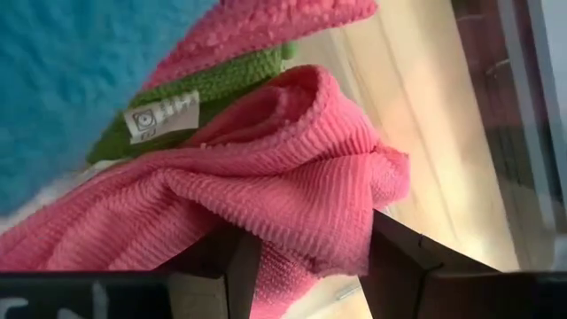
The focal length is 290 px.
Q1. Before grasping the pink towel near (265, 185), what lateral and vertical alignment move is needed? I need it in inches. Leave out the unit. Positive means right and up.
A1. (-0.6, 0.8)

